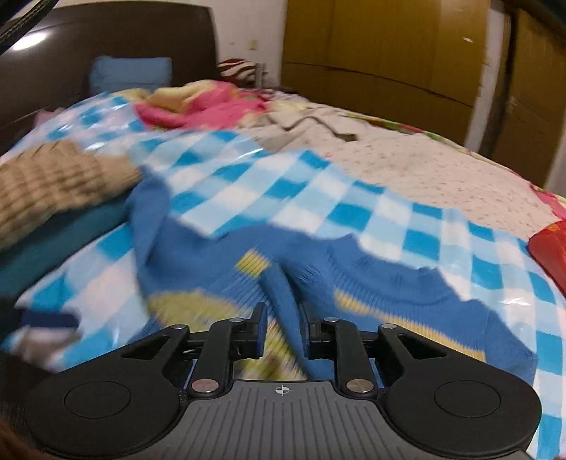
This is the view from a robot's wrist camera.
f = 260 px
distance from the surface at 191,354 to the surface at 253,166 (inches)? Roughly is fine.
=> roughly 15 in
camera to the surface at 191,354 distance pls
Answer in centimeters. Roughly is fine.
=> roughly 8 cm
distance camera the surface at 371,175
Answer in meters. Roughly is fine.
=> roughly 0.49 m
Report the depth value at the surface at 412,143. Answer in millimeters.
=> roughly 618 mm
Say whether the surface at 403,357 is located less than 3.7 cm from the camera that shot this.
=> nope
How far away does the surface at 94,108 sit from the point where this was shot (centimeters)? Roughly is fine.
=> roughly 51 cm
